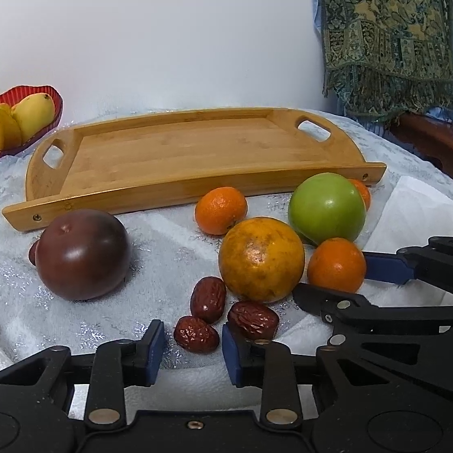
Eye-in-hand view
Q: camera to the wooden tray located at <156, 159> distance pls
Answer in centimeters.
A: About 32.5 centimeters.
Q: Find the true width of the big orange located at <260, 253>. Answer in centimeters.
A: About 5.1 centimeters.
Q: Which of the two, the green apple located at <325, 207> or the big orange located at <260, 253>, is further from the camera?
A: The green apple.
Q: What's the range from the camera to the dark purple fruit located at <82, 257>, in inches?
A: About 6.7 inches.
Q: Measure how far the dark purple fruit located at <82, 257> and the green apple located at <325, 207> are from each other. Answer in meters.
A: About 0.161 meters.
